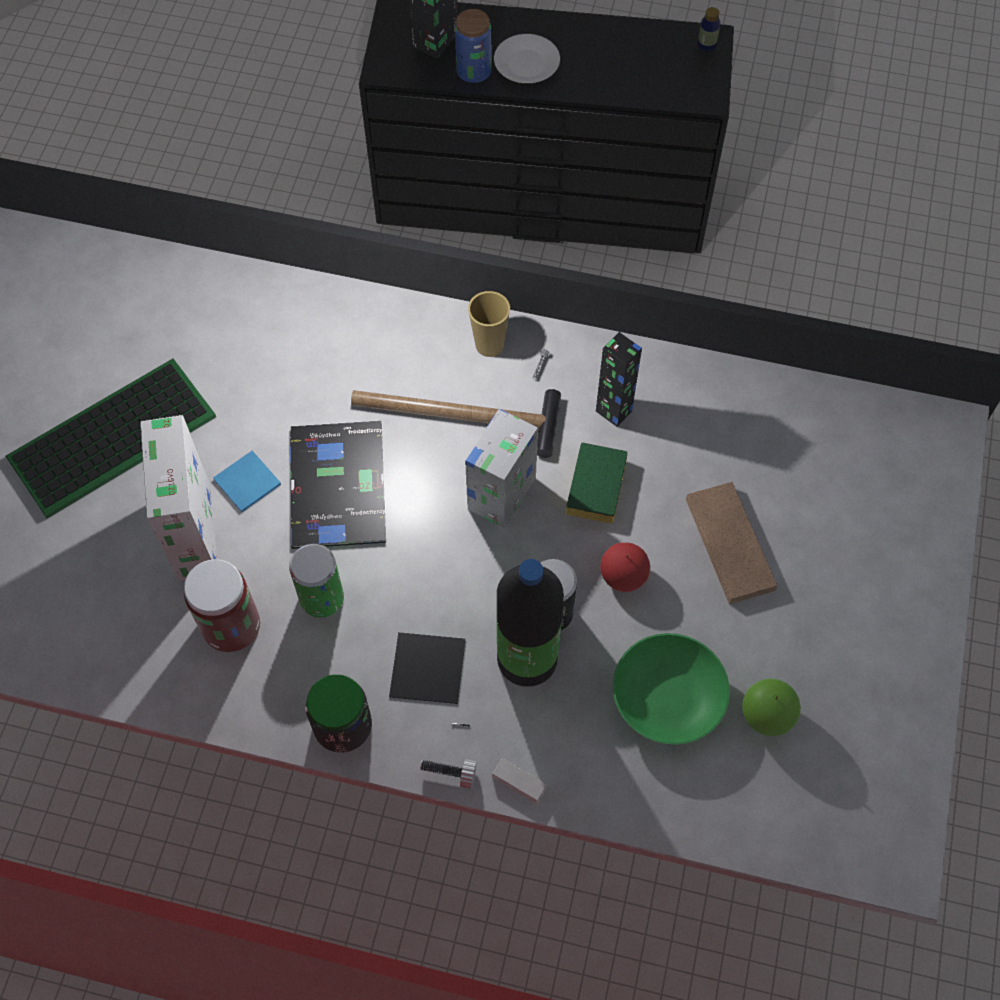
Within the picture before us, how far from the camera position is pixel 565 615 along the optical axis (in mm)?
2002

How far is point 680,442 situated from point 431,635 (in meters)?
0.501

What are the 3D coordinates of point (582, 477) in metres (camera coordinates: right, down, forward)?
(0.125, -0.034, 2.132)

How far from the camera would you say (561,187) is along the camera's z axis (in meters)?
3.295

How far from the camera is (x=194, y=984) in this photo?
2.262 m

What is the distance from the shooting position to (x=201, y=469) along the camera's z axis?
6.851ft

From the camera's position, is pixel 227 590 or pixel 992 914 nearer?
pixel 227 590

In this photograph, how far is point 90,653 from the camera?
203.8 cm

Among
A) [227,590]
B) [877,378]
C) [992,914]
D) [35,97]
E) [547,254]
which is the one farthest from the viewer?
[35,97]

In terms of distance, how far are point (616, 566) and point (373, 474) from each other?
0.408 metres

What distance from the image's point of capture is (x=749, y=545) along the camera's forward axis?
209.2 centimetres

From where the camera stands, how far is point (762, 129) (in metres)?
3.654

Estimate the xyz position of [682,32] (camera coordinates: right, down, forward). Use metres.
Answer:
(0.410, -1.050, 3.152)

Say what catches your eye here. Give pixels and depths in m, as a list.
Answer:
- box (501, 467): 1.999 m

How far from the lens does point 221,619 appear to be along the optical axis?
1925 mm

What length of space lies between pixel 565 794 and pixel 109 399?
0.947 meters

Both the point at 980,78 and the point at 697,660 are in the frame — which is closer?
the point at 697,660

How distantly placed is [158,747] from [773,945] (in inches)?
51.09
